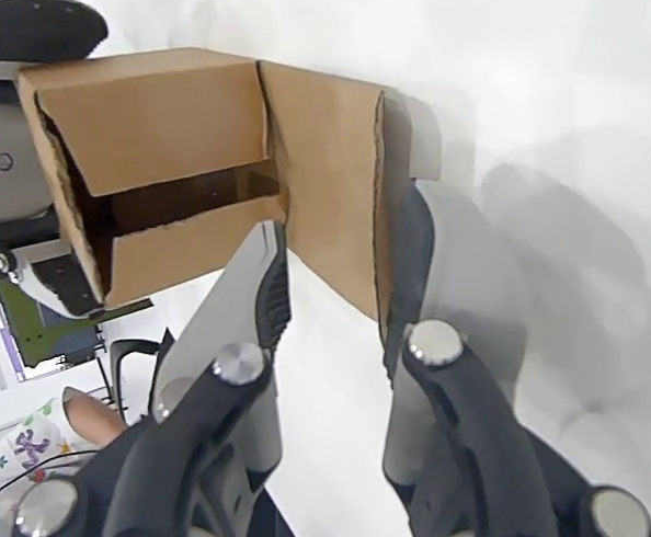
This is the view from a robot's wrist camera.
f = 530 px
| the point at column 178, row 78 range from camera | 17.4cm |
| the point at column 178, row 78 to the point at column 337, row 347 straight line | 12.7cm |
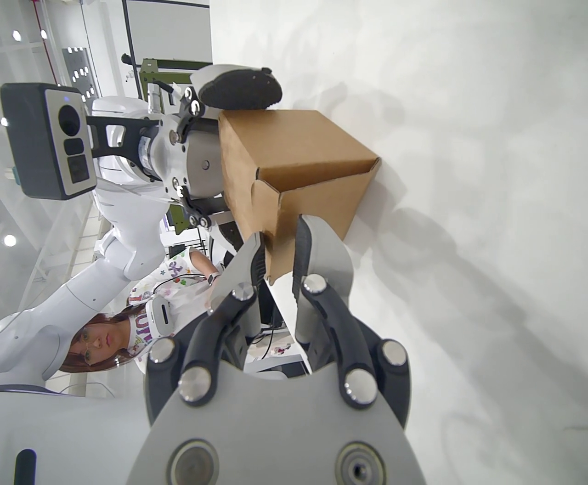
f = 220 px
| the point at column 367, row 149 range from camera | 14.9cm |
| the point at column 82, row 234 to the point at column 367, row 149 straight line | 688.2cm |
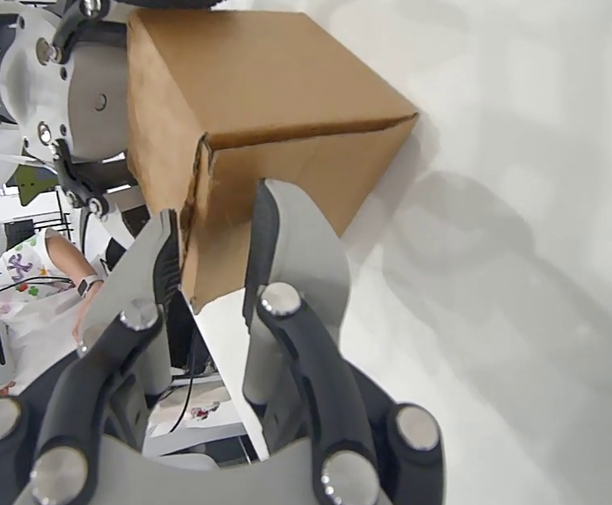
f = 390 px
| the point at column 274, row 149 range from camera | 11.7cm |
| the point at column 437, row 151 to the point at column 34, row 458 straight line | 14.7cm |
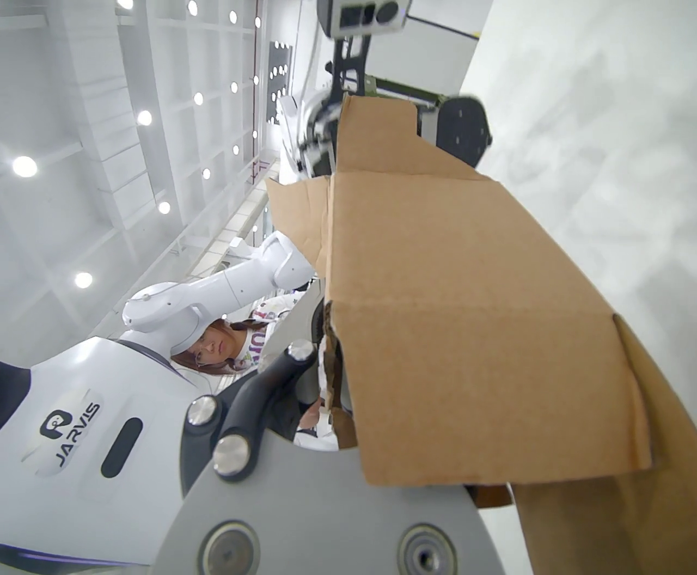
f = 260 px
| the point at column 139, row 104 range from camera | 390.1cm |
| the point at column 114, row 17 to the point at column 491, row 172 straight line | 538.1cm |
